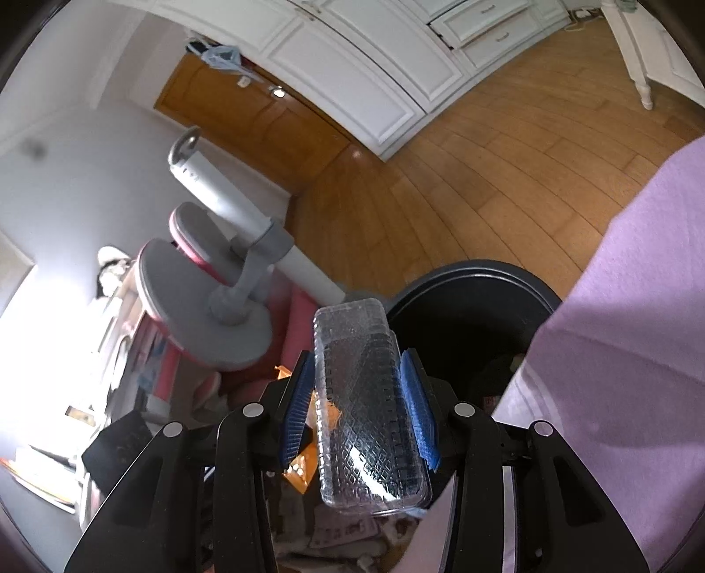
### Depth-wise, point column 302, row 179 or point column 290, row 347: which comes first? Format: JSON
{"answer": "point column 290, row 347"}

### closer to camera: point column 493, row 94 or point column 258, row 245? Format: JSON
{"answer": "point column 258, row 245"}

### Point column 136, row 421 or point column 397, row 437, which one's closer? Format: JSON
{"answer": "point column 397, row 437"}

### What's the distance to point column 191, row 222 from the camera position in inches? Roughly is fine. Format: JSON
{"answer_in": 23}

